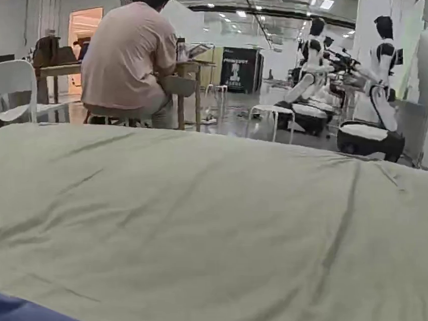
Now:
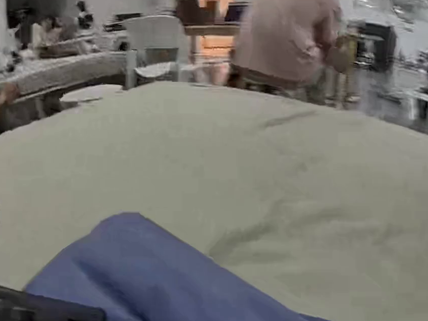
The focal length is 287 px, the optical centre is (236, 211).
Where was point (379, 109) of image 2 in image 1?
[241, 127]
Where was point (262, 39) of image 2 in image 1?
[100, 73]
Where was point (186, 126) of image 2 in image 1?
[13, 160]
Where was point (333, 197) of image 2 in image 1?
[102, 195]
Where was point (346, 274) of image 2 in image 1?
[83, 244]
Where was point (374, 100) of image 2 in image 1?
[236, 119]
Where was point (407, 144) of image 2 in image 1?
[209, 146]
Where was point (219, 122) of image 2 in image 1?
[41, 153]
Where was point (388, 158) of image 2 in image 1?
[179, 159]
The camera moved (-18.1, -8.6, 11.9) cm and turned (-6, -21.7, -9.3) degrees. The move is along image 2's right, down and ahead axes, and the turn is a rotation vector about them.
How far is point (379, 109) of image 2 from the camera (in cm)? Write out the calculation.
Same point in image 1: (241, 127)
Lens distortion: too large to triangulate
Depth ≈ 307.4 cm
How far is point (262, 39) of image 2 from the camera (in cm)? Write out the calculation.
Same point in image 1: (100, 73)
Lens distortion: too large to triangulate
Depth ≈ 117.7 cm
